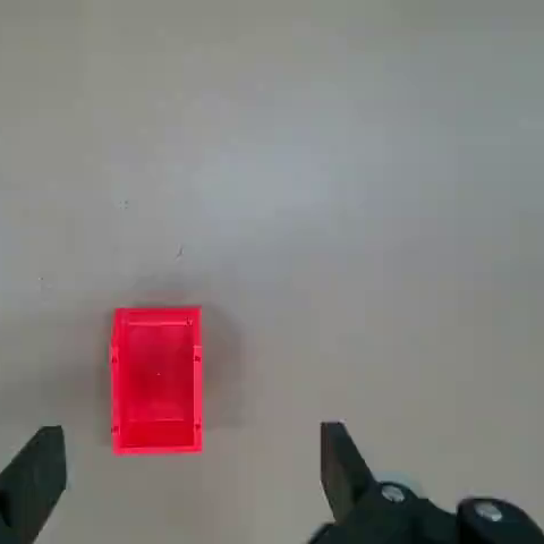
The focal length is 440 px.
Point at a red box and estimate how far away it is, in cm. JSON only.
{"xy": [155, 354], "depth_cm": 60.9}
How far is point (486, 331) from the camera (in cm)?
63.6
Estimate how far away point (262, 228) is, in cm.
60.7
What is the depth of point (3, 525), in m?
0.103
